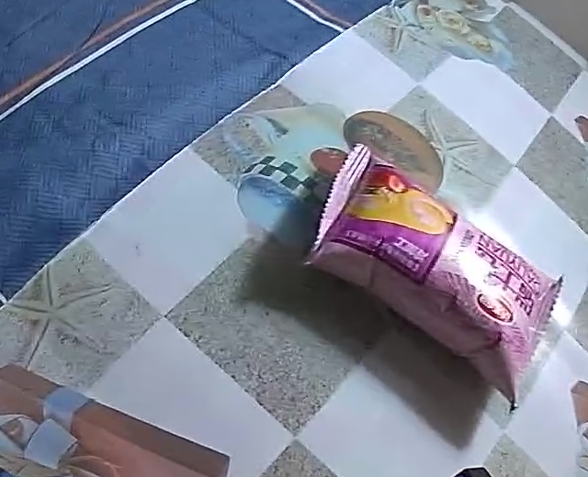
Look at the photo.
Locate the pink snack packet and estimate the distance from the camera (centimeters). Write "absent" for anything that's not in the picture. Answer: x=435, y=259, 19.9 centimetres
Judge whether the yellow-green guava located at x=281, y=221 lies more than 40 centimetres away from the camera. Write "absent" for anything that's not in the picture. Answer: absent
